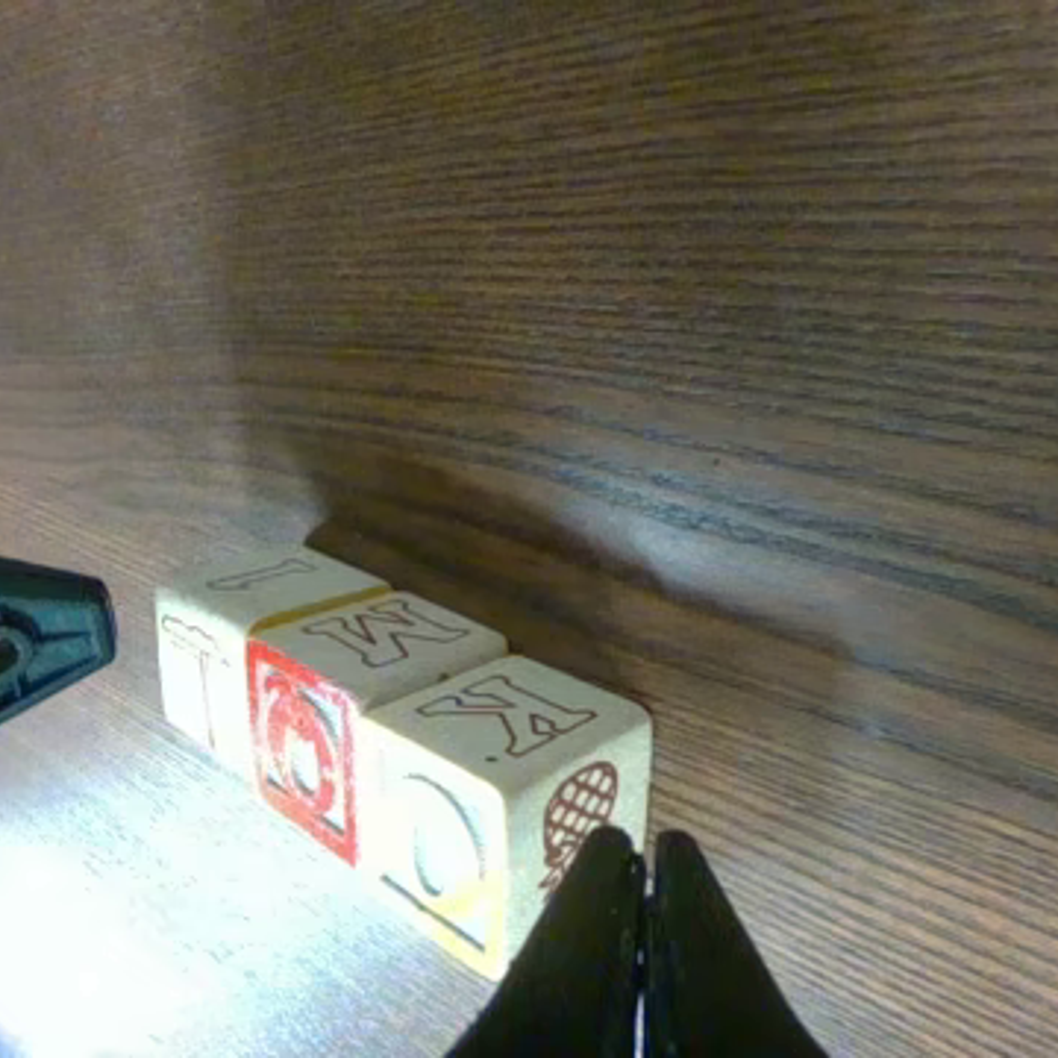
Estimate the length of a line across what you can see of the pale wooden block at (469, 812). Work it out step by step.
True size ≈ 4.1 cm
Edges: (387, 888), (602, 691)
Apparent size = √((602 - 387)² + (888 - 691)²) = 292 px
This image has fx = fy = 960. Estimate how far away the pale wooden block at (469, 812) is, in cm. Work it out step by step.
Distance from the camera = focal length · true size / apparent size = 960 · 4.1 / 292 = 13.5 cm
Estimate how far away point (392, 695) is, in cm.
13.8
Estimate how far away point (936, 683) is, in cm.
11.2
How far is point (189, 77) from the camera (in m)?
0.187
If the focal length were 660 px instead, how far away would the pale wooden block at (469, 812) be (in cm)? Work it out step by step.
Distance from the camera = focal length · true size / apparent size = 660 · 4.1 / 292 = 9.3 cm
